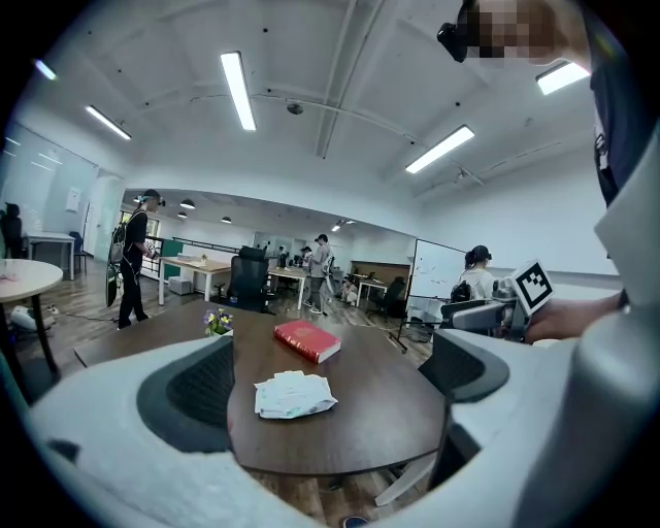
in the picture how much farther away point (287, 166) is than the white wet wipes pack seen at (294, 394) approximately 258cm
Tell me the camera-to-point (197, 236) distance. approximately 426cm
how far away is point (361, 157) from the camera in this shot approximately 302cm
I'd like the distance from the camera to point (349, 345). approximately 71cm
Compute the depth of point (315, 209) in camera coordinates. approximately 309cm
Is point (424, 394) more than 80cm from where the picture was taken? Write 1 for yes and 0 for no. 0
